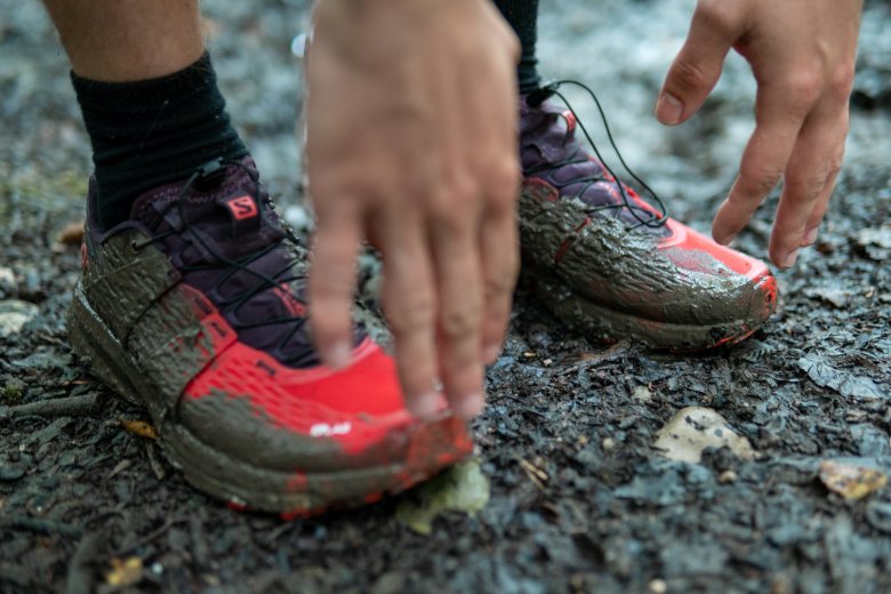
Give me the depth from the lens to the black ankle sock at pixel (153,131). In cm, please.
Estimated at 65.8cm.

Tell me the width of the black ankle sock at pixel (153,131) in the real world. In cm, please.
I'd put it at 8.6cm.

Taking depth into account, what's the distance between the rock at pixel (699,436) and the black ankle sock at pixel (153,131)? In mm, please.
Looks like 370mm.

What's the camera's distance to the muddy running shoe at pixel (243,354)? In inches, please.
Estimated at 24.7in.

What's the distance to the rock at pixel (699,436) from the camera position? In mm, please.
652mm.

